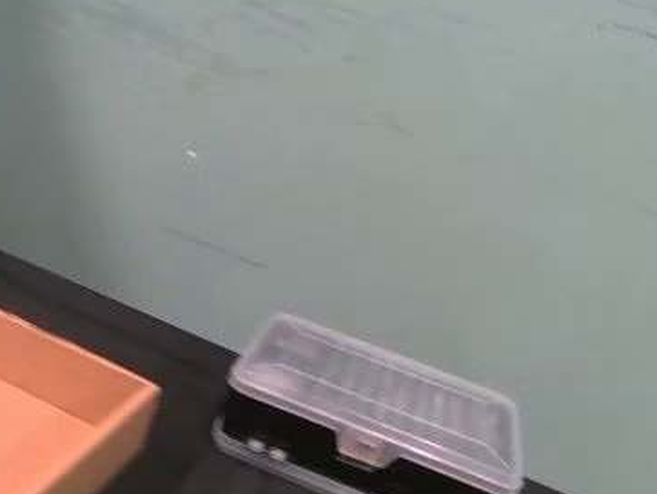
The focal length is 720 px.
Determine whether the spot at [623, 266] or the spot at [467, 469] is closer to the camera. Answer: the spot at [467, 469]
In terms of depth, which comes first from the camera: the spot at [216, 253] or the spot at [398, 484]? Answer: the spot at [398, 484]
What's the length of the vector from the spot at [467, 469] to the spot at [135, 360] in inches? Answer: 8.1 inches
